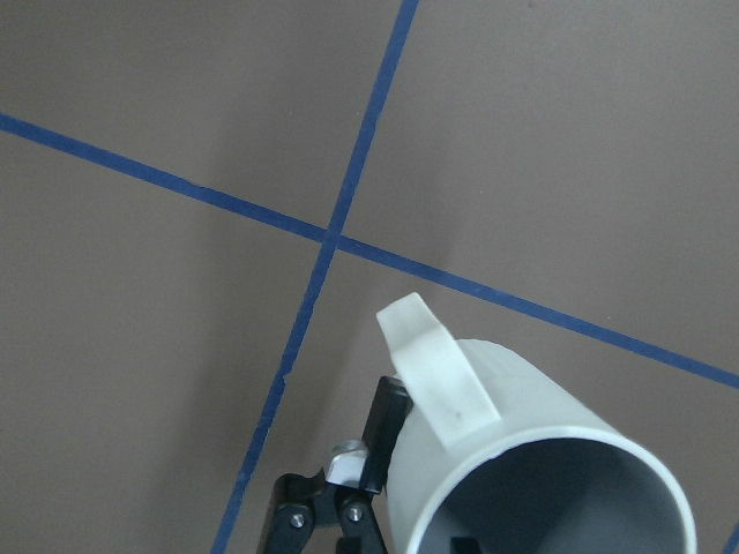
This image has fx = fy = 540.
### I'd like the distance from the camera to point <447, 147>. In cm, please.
36 cm

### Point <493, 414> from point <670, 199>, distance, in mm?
306 mm

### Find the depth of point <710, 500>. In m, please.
0.43 m

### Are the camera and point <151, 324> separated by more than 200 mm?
Yes

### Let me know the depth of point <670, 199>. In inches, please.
15 in

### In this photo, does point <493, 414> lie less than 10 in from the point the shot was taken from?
Yes

